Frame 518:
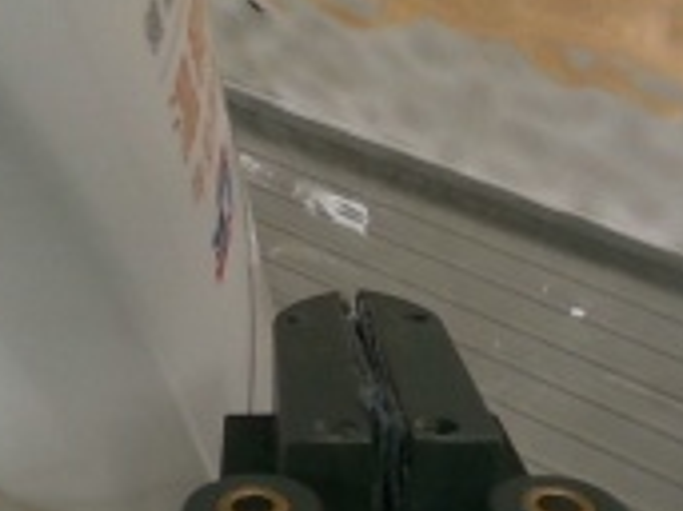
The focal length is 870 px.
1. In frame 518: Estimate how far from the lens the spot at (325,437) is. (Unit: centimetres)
7.9
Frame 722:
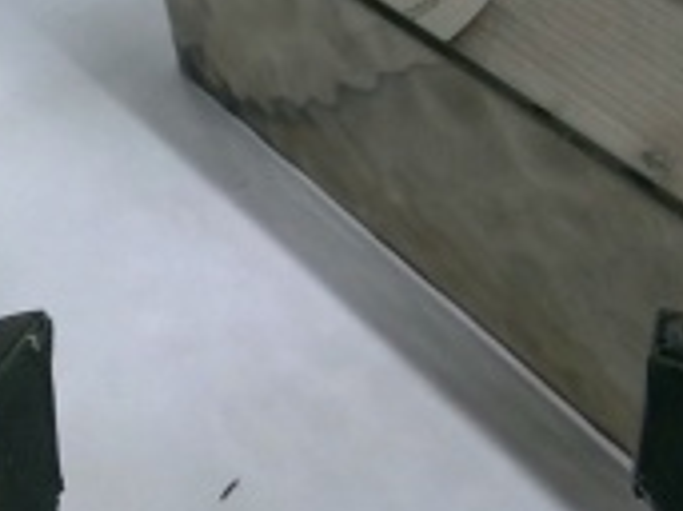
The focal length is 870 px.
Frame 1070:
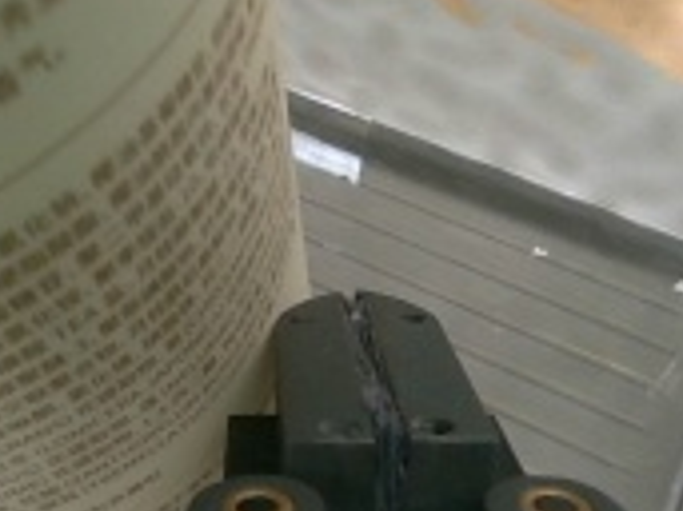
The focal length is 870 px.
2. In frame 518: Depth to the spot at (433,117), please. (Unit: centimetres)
23.6
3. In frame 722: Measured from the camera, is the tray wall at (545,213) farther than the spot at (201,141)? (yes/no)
No
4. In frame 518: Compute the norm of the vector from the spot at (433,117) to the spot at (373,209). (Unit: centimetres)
2.9
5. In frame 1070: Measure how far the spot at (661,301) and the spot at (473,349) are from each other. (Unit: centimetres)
4.4
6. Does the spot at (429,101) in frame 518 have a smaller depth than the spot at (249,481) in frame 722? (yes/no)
No
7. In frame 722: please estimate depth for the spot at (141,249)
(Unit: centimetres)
23.7
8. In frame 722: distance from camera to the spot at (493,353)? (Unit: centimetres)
21.9
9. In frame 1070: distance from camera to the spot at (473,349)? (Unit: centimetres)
19.6
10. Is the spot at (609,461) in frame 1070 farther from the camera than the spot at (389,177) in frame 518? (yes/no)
No
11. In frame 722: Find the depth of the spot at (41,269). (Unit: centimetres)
23.3
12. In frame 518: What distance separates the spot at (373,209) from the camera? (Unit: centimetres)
23.9
